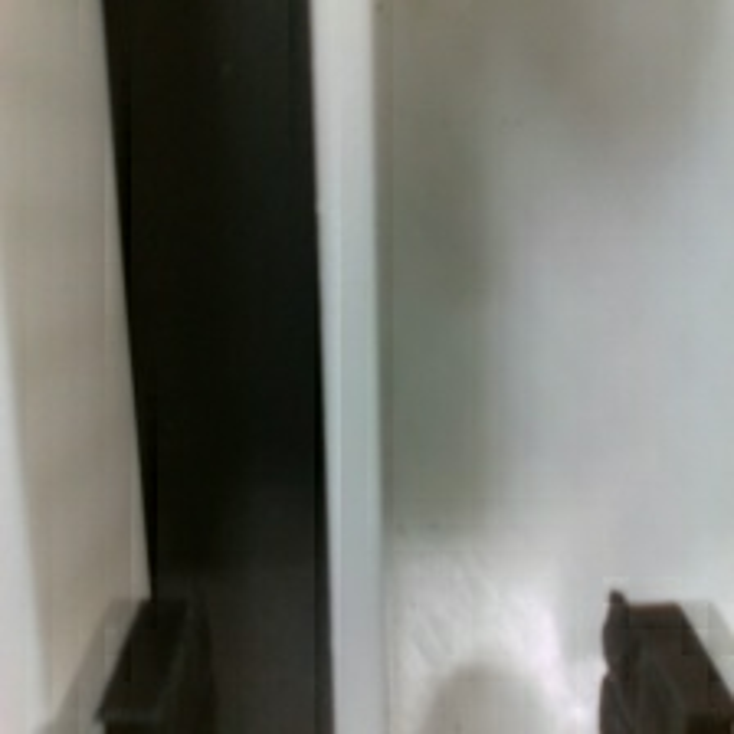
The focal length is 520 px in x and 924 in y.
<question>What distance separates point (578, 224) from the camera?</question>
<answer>8.6 cm from the camera.</answer>
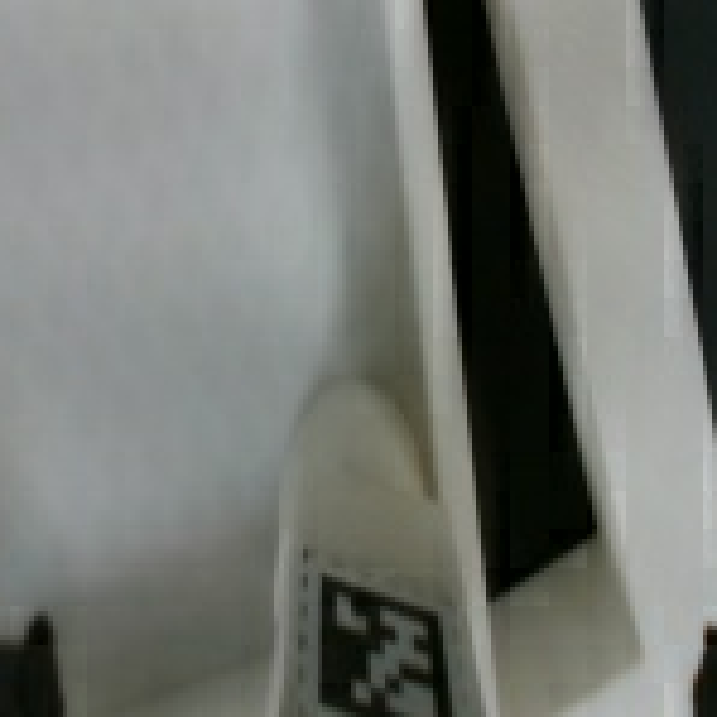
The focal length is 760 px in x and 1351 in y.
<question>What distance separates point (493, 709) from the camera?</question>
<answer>16.1 cm from the camera.</answer>
